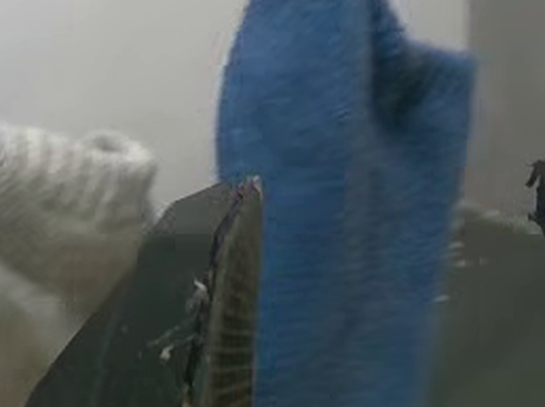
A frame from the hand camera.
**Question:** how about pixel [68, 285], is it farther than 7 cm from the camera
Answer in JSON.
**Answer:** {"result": true}

